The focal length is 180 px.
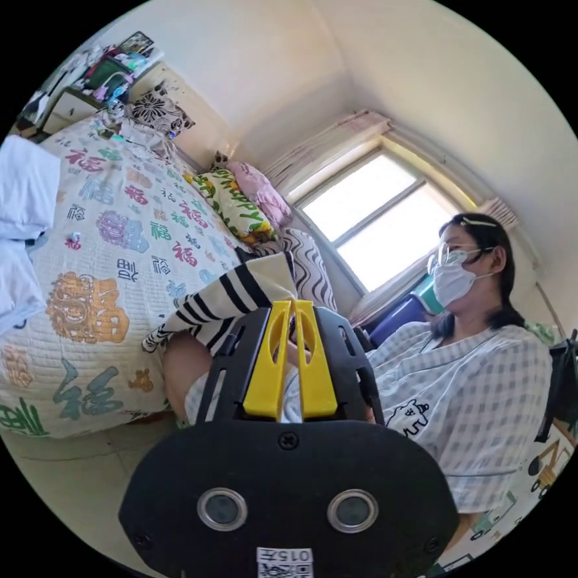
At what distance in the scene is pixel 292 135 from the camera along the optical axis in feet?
7.23

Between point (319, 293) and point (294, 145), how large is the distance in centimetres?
237.5

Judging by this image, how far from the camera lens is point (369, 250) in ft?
6.13

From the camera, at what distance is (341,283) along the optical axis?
5.556ft

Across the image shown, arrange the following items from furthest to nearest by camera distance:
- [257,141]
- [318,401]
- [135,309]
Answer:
[257,141] > [135,309] > [318,401]

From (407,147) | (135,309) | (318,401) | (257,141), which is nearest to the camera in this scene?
(318,401)

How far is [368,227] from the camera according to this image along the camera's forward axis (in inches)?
75.79

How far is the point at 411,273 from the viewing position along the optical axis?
4.272 ft

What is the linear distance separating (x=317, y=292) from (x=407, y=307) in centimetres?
56.6

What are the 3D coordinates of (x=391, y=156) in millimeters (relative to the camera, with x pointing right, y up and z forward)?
(1400, 1848, 1931)

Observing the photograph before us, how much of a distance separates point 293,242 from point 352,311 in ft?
2.54

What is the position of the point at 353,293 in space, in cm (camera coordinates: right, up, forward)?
(59.8, -4.3, 164.3)

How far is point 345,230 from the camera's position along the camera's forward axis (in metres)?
2.04

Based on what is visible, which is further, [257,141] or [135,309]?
[257,141]

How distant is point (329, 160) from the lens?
77.30 inches

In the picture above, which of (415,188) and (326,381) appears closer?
(326,381)

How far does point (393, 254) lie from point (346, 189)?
42.79 inches

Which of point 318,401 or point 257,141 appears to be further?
point 257,141

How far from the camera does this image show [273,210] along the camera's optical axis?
176.3 cm

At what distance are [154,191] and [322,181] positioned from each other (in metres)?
2.12

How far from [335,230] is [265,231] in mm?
907

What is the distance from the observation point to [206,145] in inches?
69.06

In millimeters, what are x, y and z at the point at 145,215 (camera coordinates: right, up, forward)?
(-589, 303, 586)
